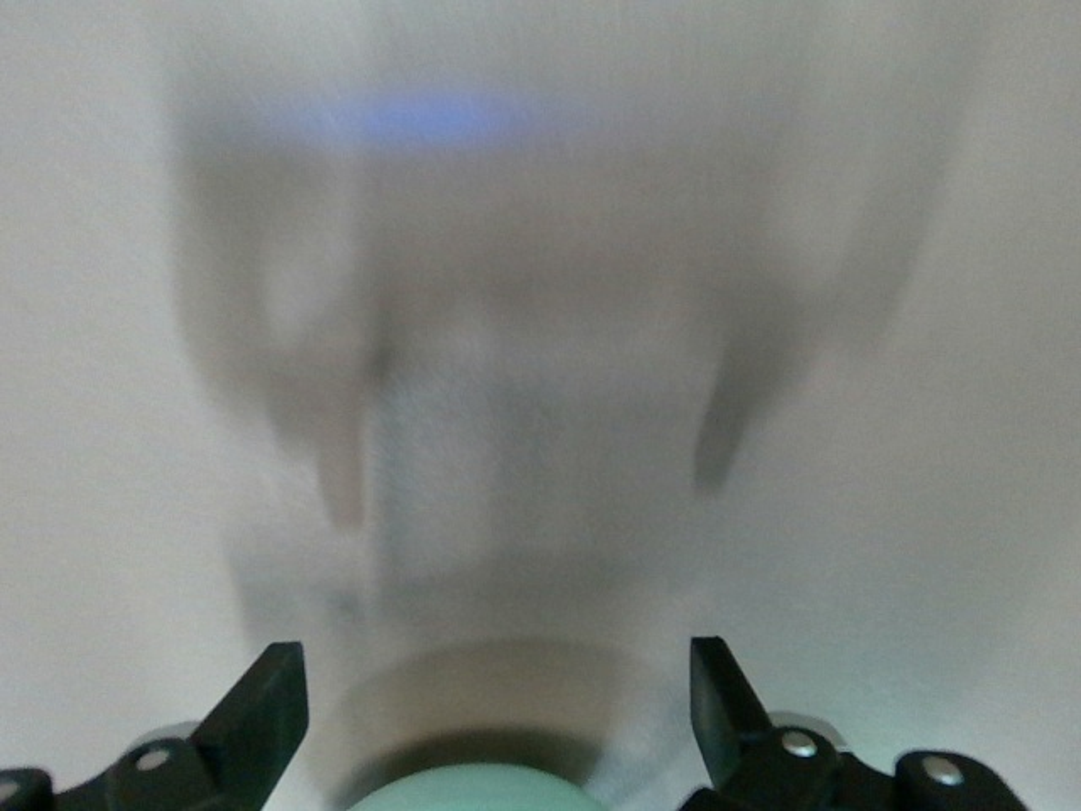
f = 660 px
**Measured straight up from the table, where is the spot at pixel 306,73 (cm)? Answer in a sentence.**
Its height is 0.0cm.

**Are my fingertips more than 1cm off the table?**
Yes

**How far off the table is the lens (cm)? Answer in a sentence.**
The camera is at 13.5cm.

